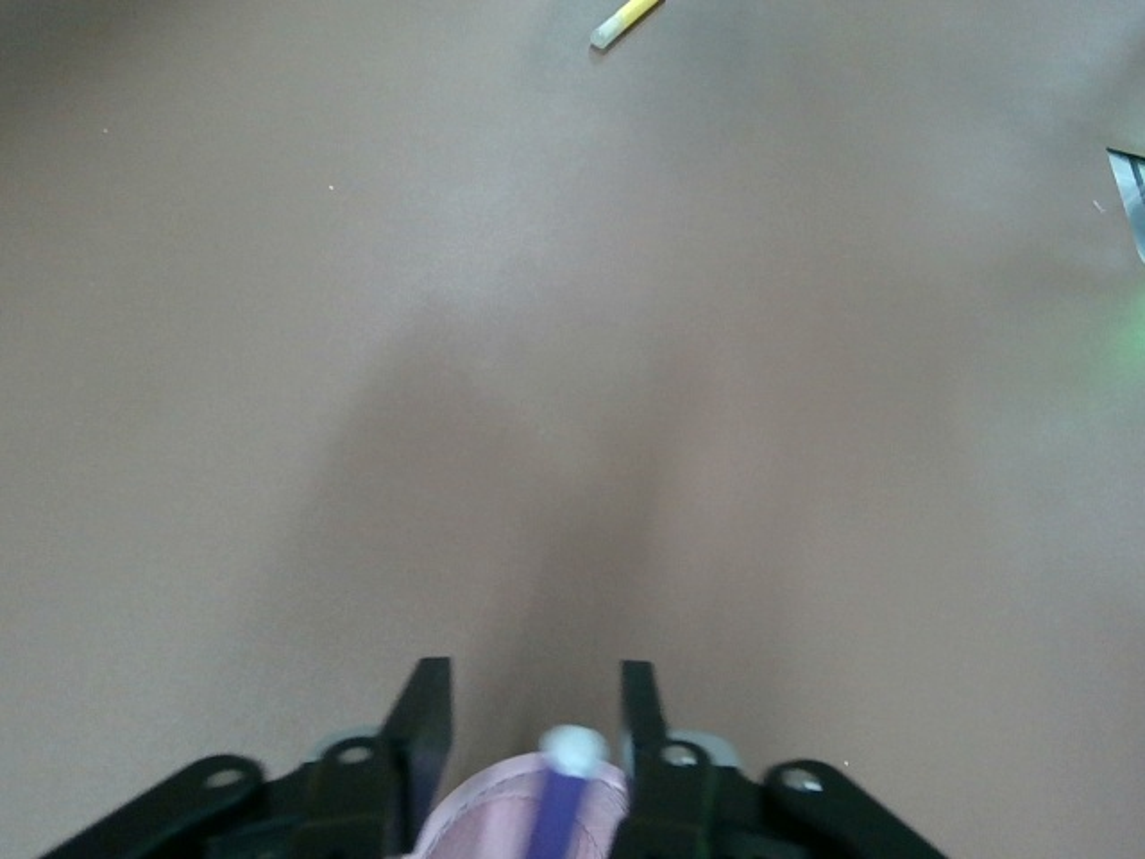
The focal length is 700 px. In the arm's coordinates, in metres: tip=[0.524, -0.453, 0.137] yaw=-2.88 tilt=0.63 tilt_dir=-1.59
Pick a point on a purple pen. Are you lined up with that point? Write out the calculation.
Purple pen: at (569, 797)
Going straight down, the gripper lands at: (488, 755)
Error right in the picture ≈ 0.021 m
Error up in the picture ≈ -0.019 m
Picture right, in the arm's axes = (cos(yaw), sin(yaw)) = (cos(-2.88), sin(-2.88)) = (-0.966, -0.259)
Picture up, in the arm's axes = (-sin(yaw), cos(yaw)) = (0.259, -0.966)
Move = error right × picture right + error up × picture up = 0.021 × (-0.966, -0.259) + (-0.019) × (0.259, -0.966) = (-0.025, 0.013) m
Goal = tip + move = (0.524, -0.453) + (-0.025, 0.013) = (0.499, -0.440) m
Distance to move = √((-0.025)² + 0.013²) = 0.028 m
Lined up (within 0.02 m)? 0.028 ≥ 0.02, so no
